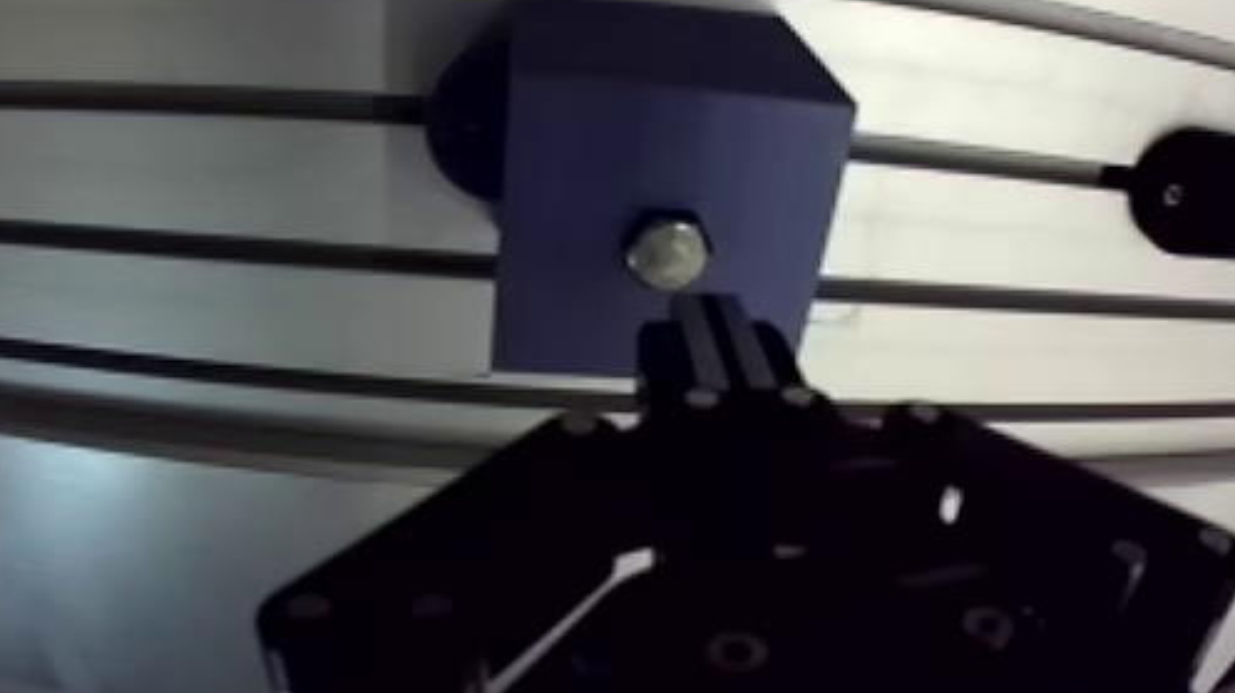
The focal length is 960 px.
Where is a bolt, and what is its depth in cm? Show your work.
Location: (664, 254)
Endpoints: (651, 286), (685, 219)
Apparent size = √((685 - 651)² + (286 - 219)²) = 75 px
Actual size ≈ 1.7 cm
Distance from the camera = focal length × actual size / apparent size = 960 × 1.7 / 75 = 21.8 cm
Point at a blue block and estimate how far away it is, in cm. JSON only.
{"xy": [595, 137], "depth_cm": 19.7}
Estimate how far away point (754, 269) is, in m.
0.213
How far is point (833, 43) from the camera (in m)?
0.258
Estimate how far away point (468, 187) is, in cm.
26.5
